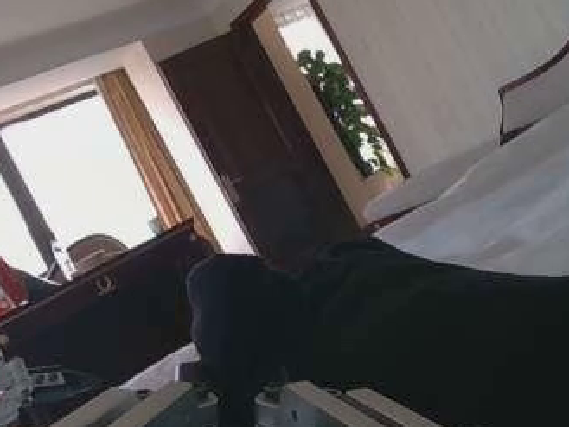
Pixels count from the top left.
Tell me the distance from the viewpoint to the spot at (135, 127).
4.86m, roughly.
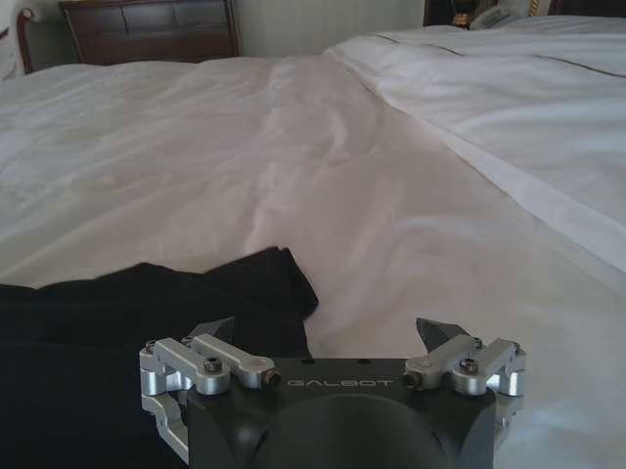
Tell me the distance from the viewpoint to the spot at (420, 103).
0.67m, roughly.
